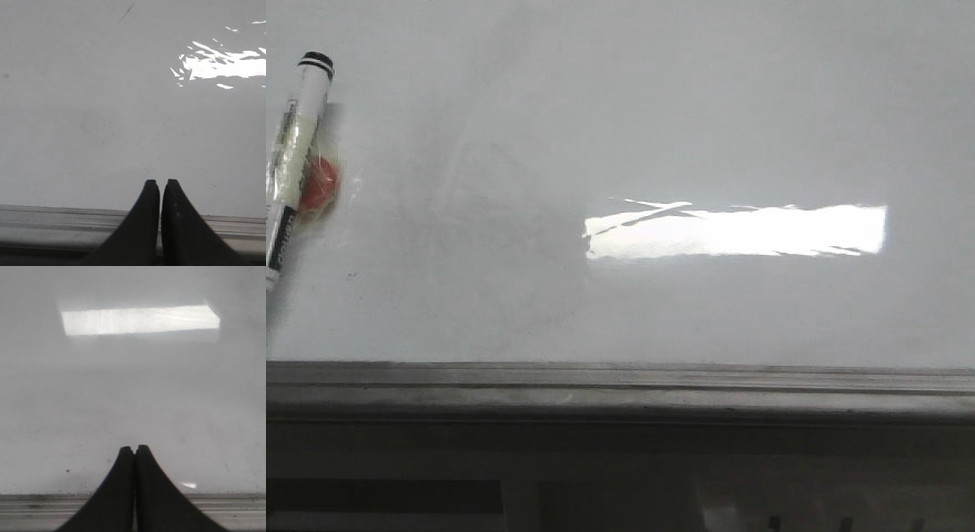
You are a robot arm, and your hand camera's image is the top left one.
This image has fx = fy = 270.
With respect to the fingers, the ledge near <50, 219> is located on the left.
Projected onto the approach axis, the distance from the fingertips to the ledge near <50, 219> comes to 26 millimetres.
